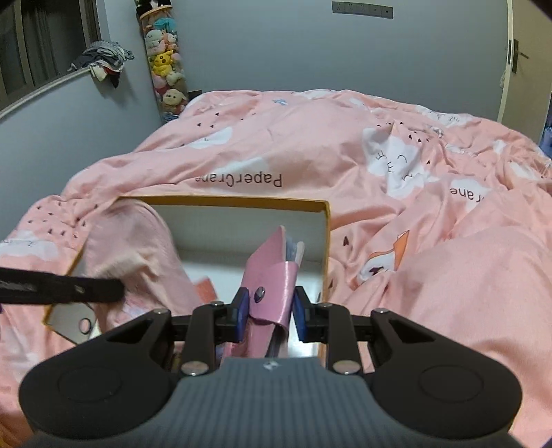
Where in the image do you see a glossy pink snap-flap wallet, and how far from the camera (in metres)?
(272,275), 0.140 metres

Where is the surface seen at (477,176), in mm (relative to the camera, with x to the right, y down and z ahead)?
(501, -138, 471)

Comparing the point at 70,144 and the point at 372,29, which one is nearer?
the point at 70,144

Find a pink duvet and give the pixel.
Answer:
(310, 145)

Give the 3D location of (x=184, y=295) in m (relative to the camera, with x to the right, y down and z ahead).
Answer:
(-0.061, 0.044, 0.170)

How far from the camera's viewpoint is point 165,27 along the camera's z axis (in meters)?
1.32

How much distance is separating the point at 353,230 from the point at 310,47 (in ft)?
5.53

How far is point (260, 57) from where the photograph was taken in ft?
5.13

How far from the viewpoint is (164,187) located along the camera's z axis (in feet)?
1.59

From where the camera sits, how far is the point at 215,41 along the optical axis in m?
1.50

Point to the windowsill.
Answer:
[53, 84]

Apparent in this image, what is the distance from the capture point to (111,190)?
0.48m

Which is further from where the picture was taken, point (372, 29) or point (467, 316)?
point (372, 29)

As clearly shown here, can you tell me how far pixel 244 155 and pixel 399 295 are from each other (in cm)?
38.9

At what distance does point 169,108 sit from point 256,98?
1.32 m

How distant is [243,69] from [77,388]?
2057mm

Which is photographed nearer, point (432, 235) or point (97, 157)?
point (432, 235)

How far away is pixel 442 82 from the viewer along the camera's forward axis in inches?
51.64

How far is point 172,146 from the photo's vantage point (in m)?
0.63

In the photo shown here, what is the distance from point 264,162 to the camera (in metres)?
0.46
